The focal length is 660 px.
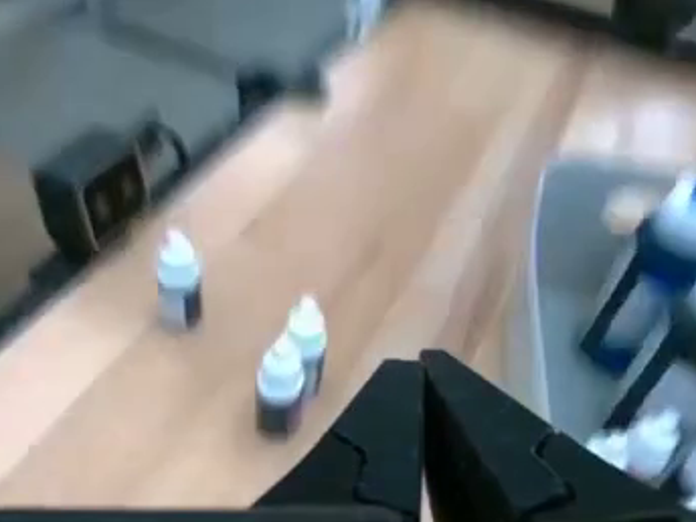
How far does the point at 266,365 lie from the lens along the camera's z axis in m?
0.24

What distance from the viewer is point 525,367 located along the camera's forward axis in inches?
9.62

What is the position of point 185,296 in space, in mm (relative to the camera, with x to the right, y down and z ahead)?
(-71, 16, 289)

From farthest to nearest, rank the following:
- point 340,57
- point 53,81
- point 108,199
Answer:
point 53,81 > point 340,57 > point 108,199

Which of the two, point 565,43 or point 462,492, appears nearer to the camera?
point 462,492

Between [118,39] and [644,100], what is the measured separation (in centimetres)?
206.0

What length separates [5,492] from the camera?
0.24 metres

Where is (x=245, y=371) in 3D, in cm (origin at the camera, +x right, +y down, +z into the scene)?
(-4.5, 4.8, 28.9)

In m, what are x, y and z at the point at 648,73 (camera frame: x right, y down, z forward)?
(0.263, -0.163, 0.570)

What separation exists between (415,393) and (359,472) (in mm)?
23

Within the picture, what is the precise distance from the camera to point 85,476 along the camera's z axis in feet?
0.80

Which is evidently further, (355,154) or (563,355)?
(355,154)

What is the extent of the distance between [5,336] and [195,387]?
8.7cm

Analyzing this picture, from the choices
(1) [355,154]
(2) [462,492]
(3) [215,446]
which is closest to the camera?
(2) [462,492]

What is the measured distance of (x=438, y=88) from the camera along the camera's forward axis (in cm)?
50.2

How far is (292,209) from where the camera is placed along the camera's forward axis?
37.5 centimetres

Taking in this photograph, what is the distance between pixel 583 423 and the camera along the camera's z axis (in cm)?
28.6

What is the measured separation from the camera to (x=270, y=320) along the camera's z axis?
0.31 metres

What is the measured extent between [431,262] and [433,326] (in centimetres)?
4.6

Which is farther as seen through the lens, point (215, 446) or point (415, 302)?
point (415, 302)

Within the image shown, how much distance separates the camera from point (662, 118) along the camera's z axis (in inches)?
20.14

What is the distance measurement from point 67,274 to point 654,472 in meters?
0.27

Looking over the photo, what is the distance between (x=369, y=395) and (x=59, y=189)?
0.821ft
